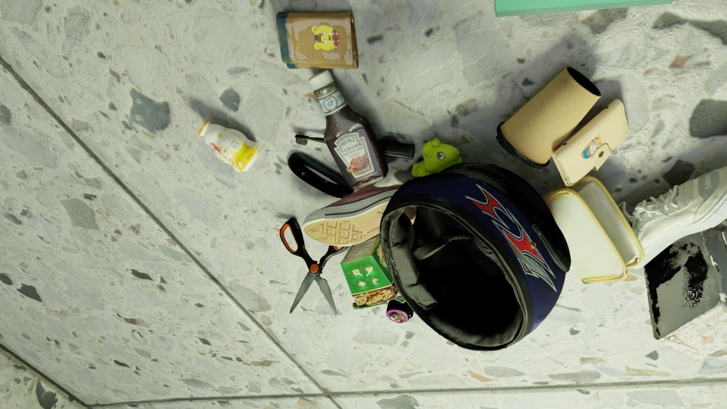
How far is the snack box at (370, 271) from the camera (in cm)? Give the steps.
Edges: (358, 243), (379, 304)
True size parallel to the image plane ≈ 12.9 cm
Size in the image = sqrt((379 - 358)^2 + (304 - 243)^2) = 65 px
Focal length ≈ 520 px
Distance = focal length * true size / size in the image = 520 * 12.9 / 65 = 103.2 cm
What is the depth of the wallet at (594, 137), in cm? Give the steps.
Edges: (559, 173), (626, 116)
True size parallel to the image plane ≈ 12.5 cm
Size in the image = sqrt((626 - 559)^2 + (173 - 116)^2) = 88 px
Distance = focal length * true size / size in the image = 520 * 12.5 / 88 = 73.9 cm
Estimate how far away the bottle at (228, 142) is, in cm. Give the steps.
Edges: (202, 126), (253, 162)
True size parallel to the image plane ≈ 11.4 cm
Size in the image = sqrt((253 - 202)^2 + (162 - 126)^2) = 62 px
Distance = focal length * true size / size in the image = 520 * 11.4 / 62 = 95.6 cm
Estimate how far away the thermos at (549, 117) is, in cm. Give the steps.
Edges: (580, 72), (514, 156)
True size parallel to the image plane ≈ 15.1 cm
Size in the image = sqrt((580 - 514)^2 + (156 - 72)^2) = 107 px
Distance = focal length * true size / size in the image = 520 * 15.1 / 107 = 73.4 cm
